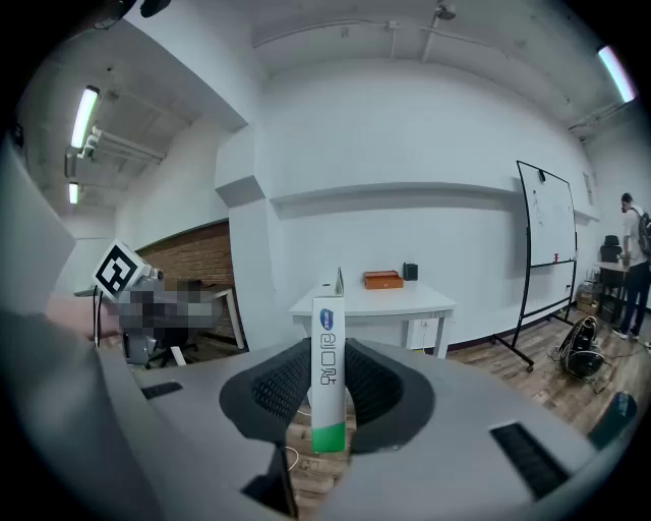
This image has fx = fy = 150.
Operator: Let me check the distance from the surface at <312, 175> to the surface at <270, 248>. Give it in m. Leave out the unit.
Robot: 0.84
Operator: I'd like the distance from the camera to the surface at <270, 248>. Give it in m. Leave out the unit.
Robot: 1.49
Operator: I want to know how far the surface at <385, 193> is from the surface at <426, 206>. Give it in m. Leave out the unit.
Robot: 0.48
